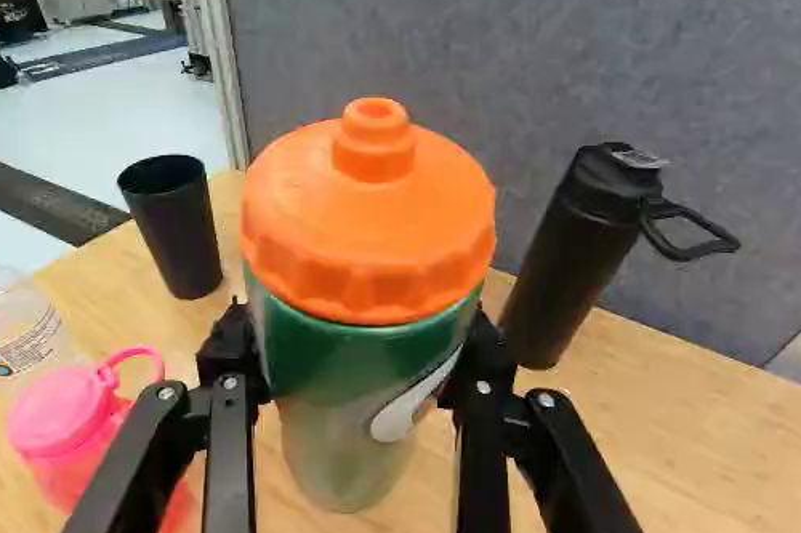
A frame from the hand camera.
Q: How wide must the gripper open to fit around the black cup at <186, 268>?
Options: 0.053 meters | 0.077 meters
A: 0.077 meters
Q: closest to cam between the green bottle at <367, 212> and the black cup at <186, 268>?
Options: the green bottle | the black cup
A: the green bottle
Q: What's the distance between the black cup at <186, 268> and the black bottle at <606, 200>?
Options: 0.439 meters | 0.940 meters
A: 0.439 meters
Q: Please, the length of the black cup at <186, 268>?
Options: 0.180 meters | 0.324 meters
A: 0.180 meters
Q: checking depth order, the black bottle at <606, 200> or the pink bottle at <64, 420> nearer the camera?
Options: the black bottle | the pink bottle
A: the pink bottle
